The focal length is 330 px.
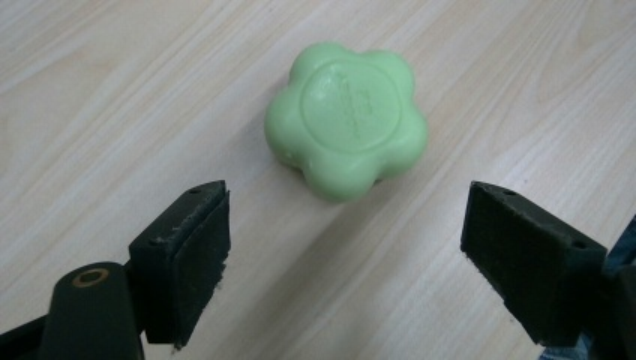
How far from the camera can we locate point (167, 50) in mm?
163

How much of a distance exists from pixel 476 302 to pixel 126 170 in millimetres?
171

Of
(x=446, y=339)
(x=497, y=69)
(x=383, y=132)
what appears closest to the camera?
(x=383, y=132)

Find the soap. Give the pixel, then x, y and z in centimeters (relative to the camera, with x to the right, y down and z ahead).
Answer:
[345,117], at (1.0, -2.3, 12.1)

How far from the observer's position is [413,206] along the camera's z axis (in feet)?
0.501

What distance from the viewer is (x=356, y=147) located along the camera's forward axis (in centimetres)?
12.0

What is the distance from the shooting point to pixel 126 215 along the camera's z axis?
14.7 centimetres

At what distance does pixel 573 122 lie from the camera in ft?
0.540

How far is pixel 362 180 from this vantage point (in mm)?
122

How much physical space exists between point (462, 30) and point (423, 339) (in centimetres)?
15.6

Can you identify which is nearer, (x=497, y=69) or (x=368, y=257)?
(x=368, y=257)

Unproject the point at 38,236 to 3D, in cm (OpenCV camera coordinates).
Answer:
(-12.4, 2.5, 14.4)

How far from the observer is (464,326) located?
143 mm

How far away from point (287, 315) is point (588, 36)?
0.697 feet

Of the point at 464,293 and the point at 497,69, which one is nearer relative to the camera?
the point at 464,293

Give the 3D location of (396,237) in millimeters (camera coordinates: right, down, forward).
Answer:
(36, 26, 150)

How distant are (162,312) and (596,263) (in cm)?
8.7

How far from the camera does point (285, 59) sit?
16.5cm
